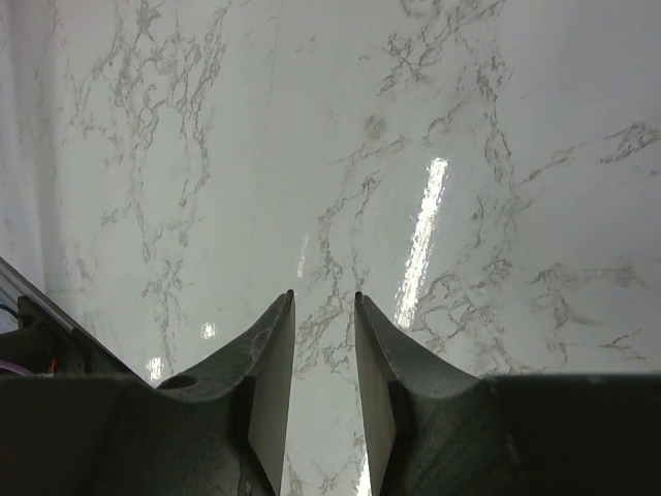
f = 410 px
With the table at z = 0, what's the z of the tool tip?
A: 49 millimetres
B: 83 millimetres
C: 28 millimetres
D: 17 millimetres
B
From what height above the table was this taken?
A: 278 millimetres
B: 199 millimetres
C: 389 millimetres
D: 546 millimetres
B
